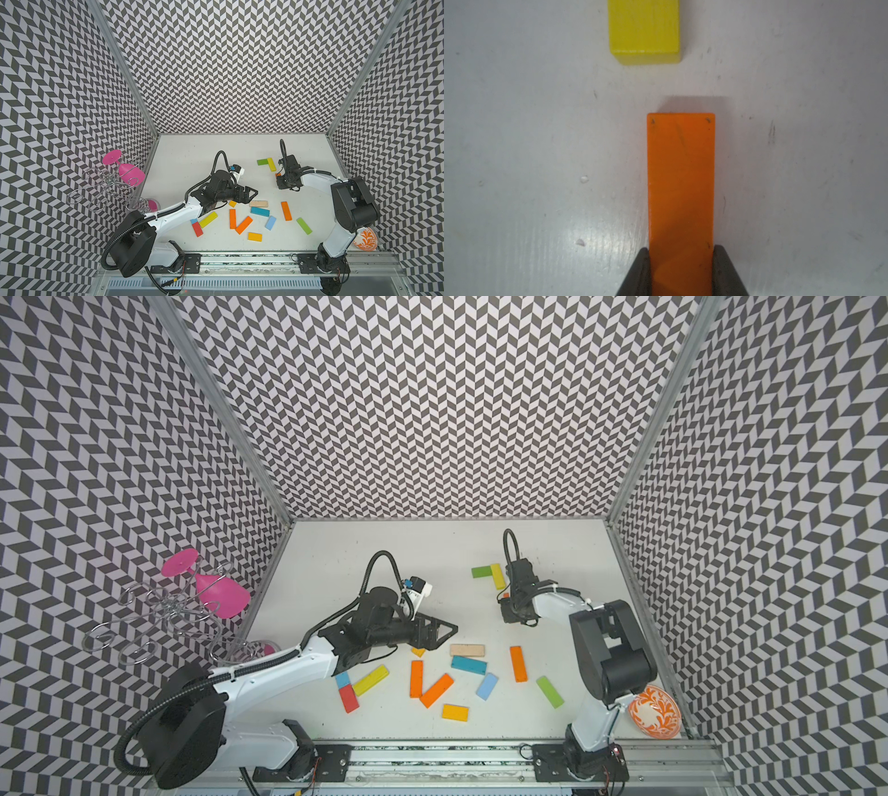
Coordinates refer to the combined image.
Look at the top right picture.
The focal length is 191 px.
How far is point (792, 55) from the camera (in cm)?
8.6
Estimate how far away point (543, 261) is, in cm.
9.7
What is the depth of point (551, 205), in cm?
9.4
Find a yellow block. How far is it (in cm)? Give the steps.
Pixel: (644, 16)
Opposite edges: (608, 19), (680, 18)
Size in pixels = √((680 − 608)² + (19 − 18)²) = 72 px
Real size ≈ 2.7 cm
Distance from the camera = focal length × real size / size in pixels = 191 × 2.7 / 72 = 7.2 cm
